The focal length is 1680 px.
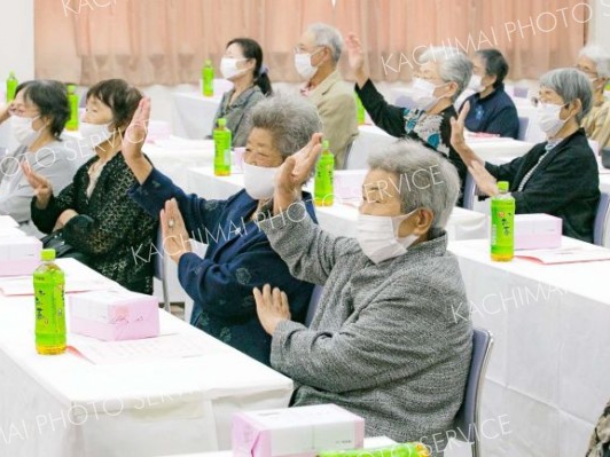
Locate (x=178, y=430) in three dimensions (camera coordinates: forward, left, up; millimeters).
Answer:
(2972, 224, -357)

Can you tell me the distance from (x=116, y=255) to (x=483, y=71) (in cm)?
410

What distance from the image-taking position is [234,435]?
2513mm

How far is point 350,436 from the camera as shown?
247cm

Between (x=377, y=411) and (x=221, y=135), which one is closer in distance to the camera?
(x=377, y=411)

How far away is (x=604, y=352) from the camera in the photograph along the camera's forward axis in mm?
3833

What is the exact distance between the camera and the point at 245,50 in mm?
8365

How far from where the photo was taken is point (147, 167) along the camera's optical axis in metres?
4.51

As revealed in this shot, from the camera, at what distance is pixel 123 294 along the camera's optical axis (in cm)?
353

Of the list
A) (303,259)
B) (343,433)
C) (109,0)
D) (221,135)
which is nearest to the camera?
(343,433)

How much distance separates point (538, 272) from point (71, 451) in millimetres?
1708

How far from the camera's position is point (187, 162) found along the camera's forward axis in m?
7.07

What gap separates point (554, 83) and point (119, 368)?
292 cm

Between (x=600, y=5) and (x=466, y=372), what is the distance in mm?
9625

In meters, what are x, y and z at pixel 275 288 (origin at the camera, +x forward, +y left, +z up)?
(3.68, 0.06, -0.13)

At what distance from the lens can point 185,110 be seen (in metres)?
9.90

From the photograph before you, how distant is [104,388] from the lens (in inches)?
116

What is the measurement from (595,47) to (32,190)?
4.06m

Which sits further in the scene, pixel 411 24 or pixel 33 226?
pixel 411 24

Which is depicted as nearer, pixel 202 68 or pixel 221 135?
pixel 221 135

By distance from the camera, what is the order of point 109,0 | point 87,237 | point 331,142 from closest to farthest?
point 87,237 → point 331,142 → point 109,0

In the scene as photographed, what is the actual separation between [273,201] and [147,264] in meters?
1.37

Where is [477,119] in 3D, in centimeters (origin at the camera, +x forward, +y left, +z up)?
(869, -89, 56)
